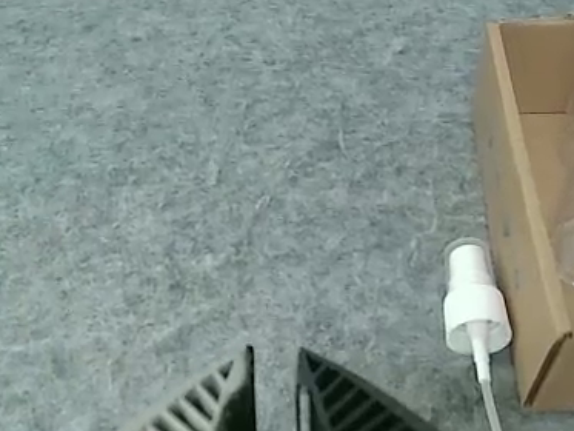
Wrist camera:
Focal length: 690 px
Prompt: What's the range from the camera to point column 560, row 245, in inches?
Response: about 11.0 inches

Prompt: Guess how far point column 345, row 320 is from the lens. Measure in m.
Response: about 0.267 meters

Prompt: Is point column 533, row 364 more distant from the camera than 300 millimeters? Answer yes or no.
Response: no

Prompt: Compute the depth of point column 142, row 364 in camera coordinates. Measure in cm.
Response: about 26.3 centimeters

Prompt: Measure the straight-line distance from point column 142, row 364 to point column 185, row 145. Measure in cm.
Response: about 11.9 centimeters

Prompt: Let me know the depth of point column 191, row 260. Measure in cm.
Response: about 29.3 centimeters

